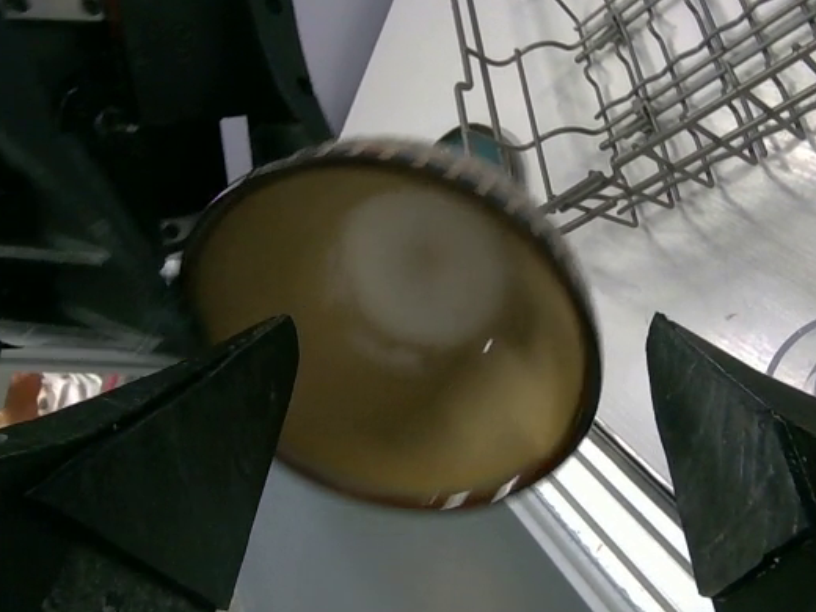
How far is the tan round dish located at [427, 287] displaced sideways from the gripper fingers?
left by 1.3 centimetres
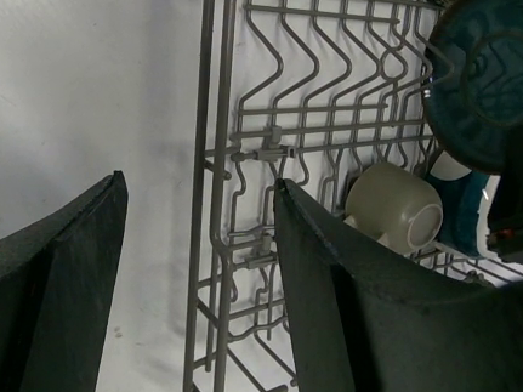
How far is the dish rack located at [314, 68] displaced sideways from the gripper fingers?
right by 7.6 centimetres
